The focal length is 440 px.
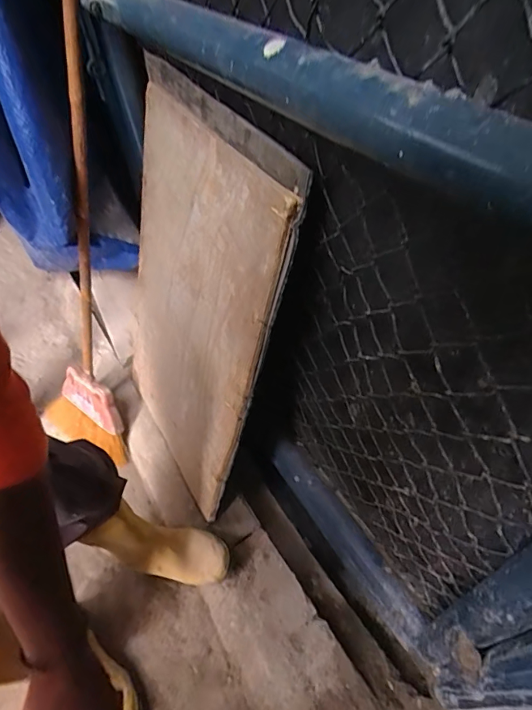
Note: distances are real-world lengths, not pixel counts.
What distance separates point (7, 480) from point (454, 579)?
62.8 cm

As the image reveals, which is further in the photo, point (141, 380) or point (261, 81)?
point (141, 380)

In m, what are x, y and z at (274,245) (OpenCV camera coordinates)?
(0.010, -0.137, 0.547)

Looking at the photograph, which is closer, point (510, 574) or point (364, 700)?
point (510, 574)

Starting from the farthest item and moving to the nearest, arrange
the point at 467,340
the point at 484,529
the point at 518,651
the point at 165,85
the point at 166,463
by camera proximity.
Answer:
1. the point at 166,463
2. the point at 165,85
3. the point at 484,529
4. the point at 518,651
5. the point at 467,340

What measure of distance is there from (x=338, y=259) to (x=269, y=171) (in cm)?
13.9

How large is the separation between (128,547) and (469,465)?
2.055 feet

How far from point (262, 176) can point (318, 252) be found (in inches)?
4.67

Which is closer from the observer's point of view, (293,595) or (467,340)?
(467,340)

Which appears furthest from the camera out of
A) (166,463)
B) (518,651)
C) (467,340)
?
(166,463)

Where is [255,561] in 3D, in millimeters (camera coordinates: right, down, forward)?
(-22, 437, 929)

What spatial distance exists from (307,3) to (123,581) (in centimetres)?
107.3

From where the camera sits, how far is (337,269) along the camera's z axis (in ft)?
1.856

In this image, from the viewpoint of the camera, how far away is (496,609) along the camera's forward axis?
1.501ft

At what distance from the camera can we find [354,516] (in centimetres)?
92.7

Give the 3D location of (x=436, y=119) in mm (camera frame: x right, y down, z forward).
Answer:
(107, -147, 275)

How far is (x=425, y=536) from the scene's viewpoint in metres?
0.667

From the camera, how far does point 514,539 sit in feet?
1.563

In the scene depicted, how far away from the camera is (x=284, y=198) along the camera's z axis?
20.21 inches

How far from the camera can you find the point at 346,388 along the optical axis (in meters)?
0.674

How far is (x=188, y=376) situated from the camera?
2.923 feet

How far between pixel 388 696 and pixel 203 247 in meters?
0.863

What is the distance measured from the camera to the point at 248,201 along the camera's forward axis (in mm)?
580
